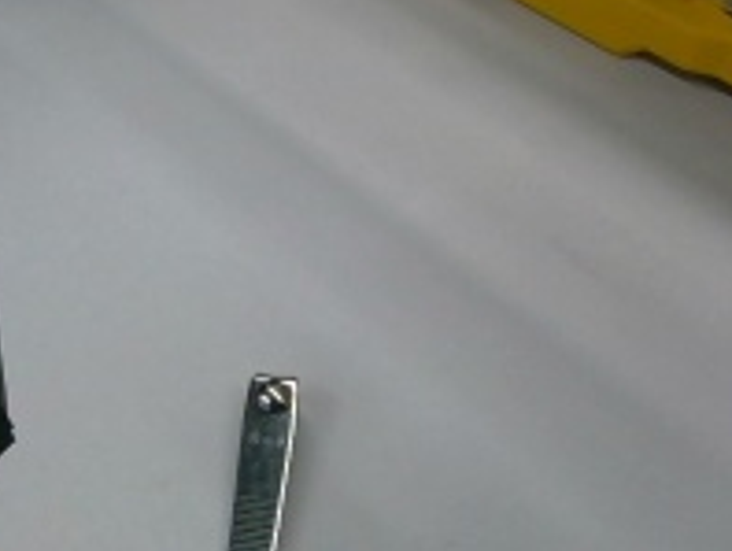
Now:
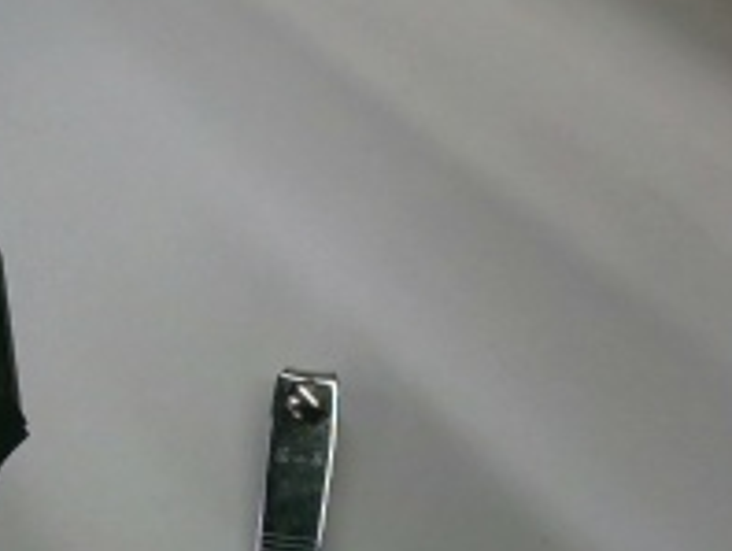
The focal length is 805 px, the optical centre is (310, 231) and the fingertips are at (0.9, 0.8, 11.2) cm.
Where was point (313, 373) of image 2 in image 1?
[278, 377]
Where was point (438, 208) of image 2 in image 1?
[383, 256]
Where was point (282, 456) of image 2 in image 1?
[254, 438]
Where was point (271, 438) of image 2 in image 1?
[242, 428]
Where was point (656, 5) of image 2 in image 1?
[566, 98]
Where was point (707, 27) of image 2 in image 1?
[607, 115]
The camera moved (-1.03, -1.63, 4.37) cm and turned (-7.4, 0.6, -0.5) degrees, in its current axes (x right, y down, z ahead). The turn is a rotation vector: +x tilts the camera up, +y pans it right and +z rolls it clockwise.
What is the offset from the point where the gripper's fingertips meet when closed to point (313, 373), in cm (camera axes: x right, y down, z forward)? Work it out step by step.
Same point in image 1: (278, 377)
Lens distortion: small
Without the rotation = (278, 377) rotated by (7.4, -0.6, 0.5) degrees = (269, 271)
Parallax in y = 271 - 373 = -102 px
Pixels from centre = 271 - 231 = 40 px
Depth = (focal length * move down - pixels from centre * move ahead) / parallax = (805 * (-1.63) - 40 * 4.37) / (-102) = (-1312.15 - 174.8) / (-102) = -1486.95 / (-102) = 14.6 cm
Right of the camera = (x - centre x) * depth / focal length = (313 - 310) * 14.6 / 805 = 0.1 cm
Down from the camera = (y - centre y) * depth / focal length = (373 - 231) * 14.6 / 805 = 2.6 cm
From the fingertips = (right, down, depth) - fingertips = (0.1, 2.6, 14.6) - (0.9, 0.8, 11.2) = (-0.8, 1.8, 3.4) cm
Would closing now pinch that exact spot? no
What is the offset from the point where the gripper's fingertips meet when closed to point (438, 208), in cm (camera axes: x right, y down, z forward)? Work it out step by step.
Same point in image 1: (383, 256)
Lens distortion: small
Without the rotation = (383, 256) rotated by (7.4, -0.6, 0.5) degrees = (375, 152)
Parallax in x = 375 - 438 = -63 px
Pixels from centre = 375 - 310 = 65 px
Depth = (focal length * move right - pixels from centre * move ahead) / parallax = (805 * (-1.03) - 65 * 4.37) / (-63) = (-829.15 - 284.05) / (-63) = -1113.2 / (-63) = 17.7 cm
Right of the camera = (x - centre x) * depth / focal length = (438 - 310) * 17.7 / 805 = 2.8 cm
Down from the camera = (y - centre y) * depth / focal length = (208 - 231) * 17.7 / 805 = -0.5 cm
From the fingertips = (right, down, depth) - fingertips = (2.8, -0.5, 17.7) - (0.9, 0.8, 11.2) = (1.9, -1.3, 6.5) cm
Would closing now pinch that exact spot? no
